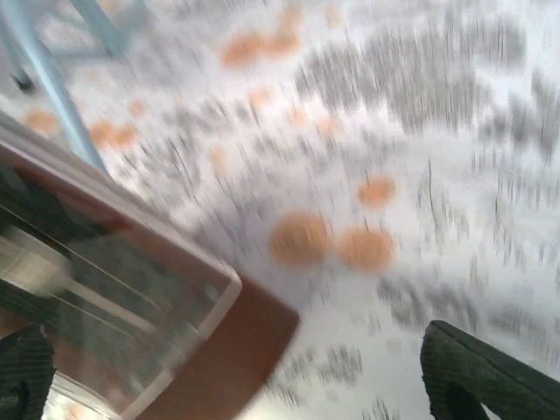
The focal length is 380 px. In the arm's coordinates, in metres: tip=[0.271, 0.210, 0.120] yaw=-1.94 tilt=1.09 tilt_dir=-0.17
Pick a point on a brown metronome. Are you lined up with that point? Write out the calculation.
Brown metronome: pixel (92, 247)
Going straight down, the gripper lands at: (330, 408)
Offset right in the picture ≈ -0.052 m
Offset up in the picture ≈ 0.038 m
Picture right, in the arm's axes = (cos(yaw), sin(yaw)) = (cos(-1.94), sin(-1.94)) = (-0.361, -0.933)
Picture up, in the arm's axes = (-sin(yaw), cos(yaw)) = (0.933, -0.361)
Move = offset right * picture right + offset up * picture up = -0.052 * (-0.361, -0.933) + 0.038 * (0.933, -0.361) = (0.054, 0.035) m
New position = tip + move = (0.271, 0.210) + (0.054, 0.035) = (0.325, 0.245) m
Distance to move = sqrt(0.054^2 + 0.035^2) = 0.064 m
Lined up (within 0.02 m)? 0.064 >= 0.02, so no
